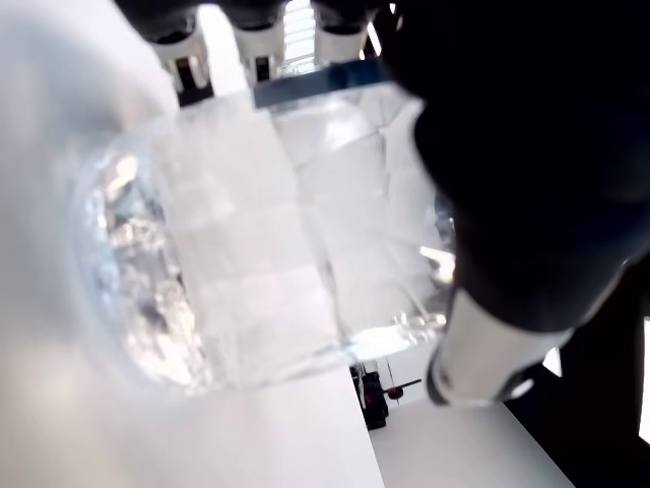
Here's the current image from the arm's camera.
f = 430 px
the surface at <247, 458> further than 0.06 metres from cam Yes
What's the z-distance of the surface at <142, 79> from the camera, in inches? Roughly 4.5 inches
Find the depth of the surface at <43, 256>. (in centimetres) Roughly 5.3 centimetres
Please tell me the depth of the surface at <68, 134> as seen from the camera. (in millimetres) Roughly 66 millimetres
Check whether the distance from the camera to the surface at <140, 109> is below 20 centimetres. Yes
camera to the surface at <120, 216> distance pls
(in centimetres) Roughly 6.6 centimetres
